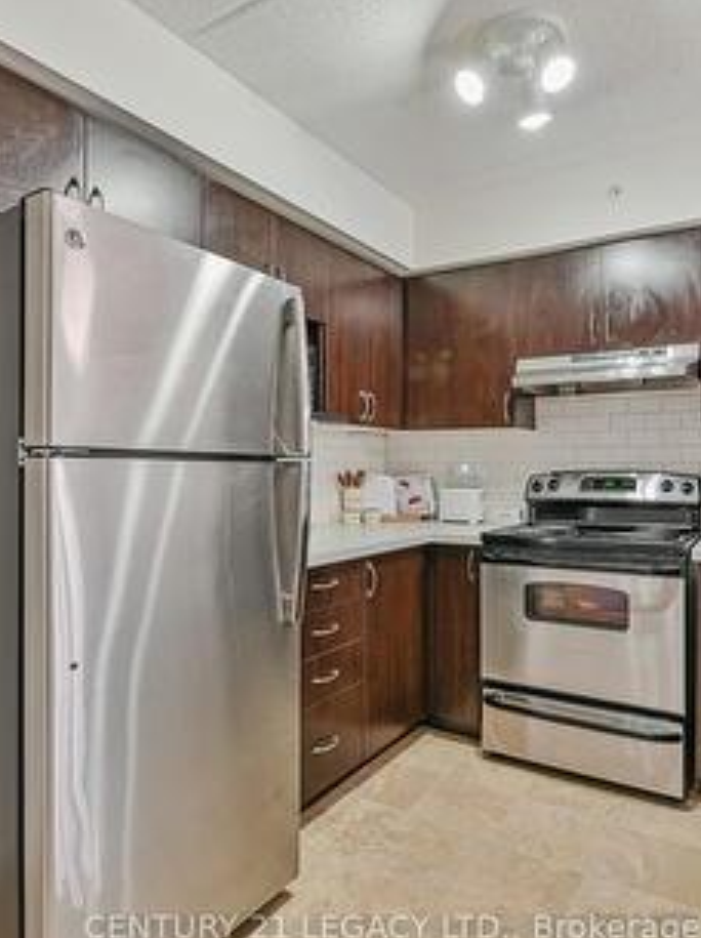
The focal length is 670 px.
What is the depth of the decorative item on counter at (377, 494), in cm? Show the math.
Endpoints: (379, 473), (379, 522)
True size ≈ 25.4 cm
Apparent size = 522 - 473 = 49 px
Distance = focal length * true size / apparent size = 670 * 25.4 / 49 = 347.3 cm
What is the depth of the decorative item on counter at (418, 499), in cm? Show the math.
Endpoints: (415, 472), (415, 520)
True size ≈ 25.7 cm
Apparent size = 520 - 472 = 48 px
Distance = focal length * true size / apparent size = 670 * 25.7 / 48 = 358.7 cm
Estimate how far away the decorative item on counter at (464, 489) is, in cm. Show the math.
Endpoints: (462, 462), (462, 524)
True size ≈ 32.0 cm
Apparent size = 524 - 462 = 62 px
Distance = focal length * true size / apparent size = 670 * 32.0 / 62 = 345.8 cm
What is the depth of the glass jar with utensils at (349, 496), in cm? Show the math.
Endpoints: (352, 468), (347, 523)
True size ≈ 28.1 cm
Apparent size = sqrt((352 - 347)^2 + (523 - 468)^2) = 55 px
Distance = focal length * true size / apparent size = 670 * 28.1 / 55 = 342.3 cm
